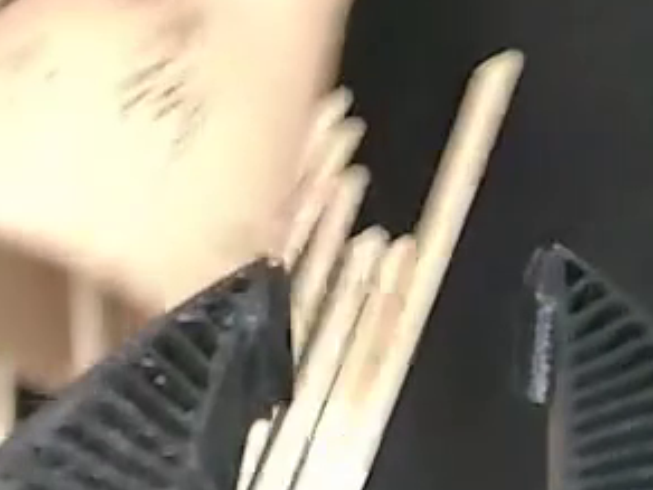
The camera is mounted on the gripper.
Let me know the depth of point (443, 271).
Roughly 21.8 cm from the viewpoint.

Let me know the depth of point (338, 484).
Roughly 20.7 cm from the viewpoint.

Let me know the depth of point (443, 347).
Roughly 21.6 cm from the viewpoint.

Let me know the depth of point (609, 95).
Roughly 23.3 cm from the viewpoint.

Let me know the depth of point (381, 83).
Roughly 22.3 cm from the viewpoint.

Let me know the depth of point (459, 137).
Roughly 22.4 cm from the viewpoint.

